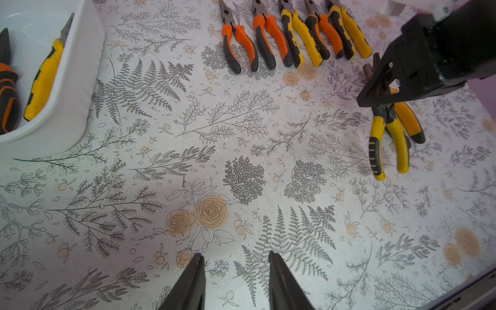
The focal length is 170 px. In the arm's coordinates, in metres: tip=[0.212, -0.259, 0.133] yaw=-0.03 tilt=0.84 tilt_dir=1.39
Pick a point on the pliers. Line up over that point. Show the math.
Pliers: at (230, 28)
Going straight down, the gripper lands at: (225, 243)
Gap right in the picture ≈ -0.005 m, after correcting for the viewing angle (in raw pixels, the point is right of the landing spot)
Gap up in the picture ≈ 0.301 m
Picture right, in the arm's axes = (cos(yaw), sin(yaw)) = (cos(-0.03), sin(-0.03)) = (1.000, -0.030)
Picture up, in the arm's axes = (-sin(yaw), cos(yaw)) = (0.030, 1.000)
Move = gap right × picture right + gap up × picture up = -0.005 × (1.000, -0.030) + 0.301 × (0.030, 1.000) = (0.004, 0.301) m
New position = tip + move = (0.212, -0.259) + (0.004, 0.301) = (0.216, 0.042) m
Length of the move = √(0.004² + 0.301²) = 0.301 m
Lined up already (within 0.02 m)? 0.301 ≥ 0.02, so no
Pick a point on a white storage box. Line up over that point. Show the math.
White storage box: at (35, 20)
Going straight down, the gripper lands at: (225, 243)
Gap right in the picture ≈ -0.277 m
Gap up in the picture ≈ 0.275 m
Picture right, in the arm's axes = (cos(yaw), sin(yaw)) = (cos(-0.03), sin(-0.03)) = (1.000, -0.030)
Picture up, in the arm's axes = (-sin(yaw), cos(yaw)) = (0.030, 1.000)
Move = gap right × picture right + gap up × picture up = -0.277 × (1.000, -0.030) + 0.275 × (0.030, 1.000) = (-0.269, 0.283) m
New position = tip + move = (0.212, -0.259) + (-0.269, 0.283) = (-0.057, 0.024) m
Length of the move = √((-0.269)² + 0.283²) = 0.390 m
Lined up already (within 0.02 m)? 0.390 ≥ 0.02, so no
